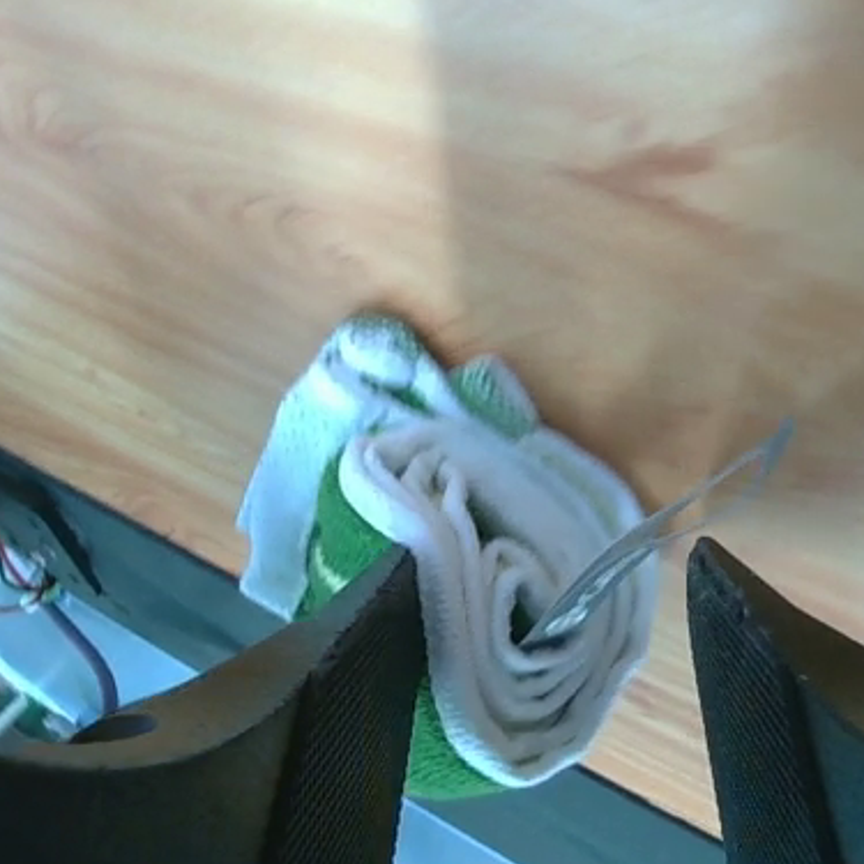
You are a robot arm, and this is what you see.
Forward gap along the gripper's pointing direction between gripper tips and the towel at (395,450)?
~0.015m
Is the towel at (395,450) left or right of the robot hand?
Left
